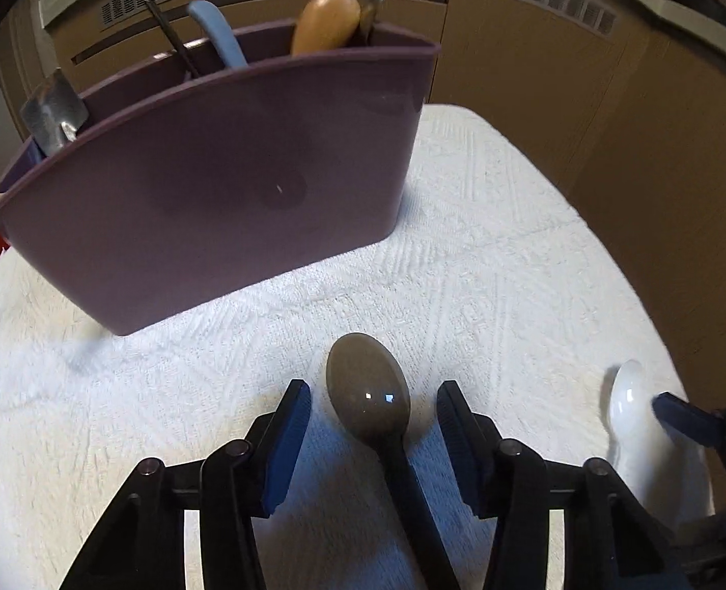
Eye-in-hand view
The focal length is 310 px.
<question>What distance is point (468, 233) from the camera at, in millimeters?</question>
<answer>176 mm.</answer>
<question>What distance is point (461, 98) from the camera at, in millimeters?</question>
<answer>512 mm.</answer>
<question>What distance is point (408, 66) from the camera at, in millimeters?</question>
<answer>80 mm.</answer>
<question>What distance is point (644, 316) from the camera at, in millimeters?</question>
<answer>156 mm.</answer>
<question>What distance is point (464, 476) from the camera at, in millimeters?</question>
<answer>78 mm.</answer>
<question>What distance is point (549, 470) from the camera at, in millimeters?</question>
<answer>65 mm.</answer>
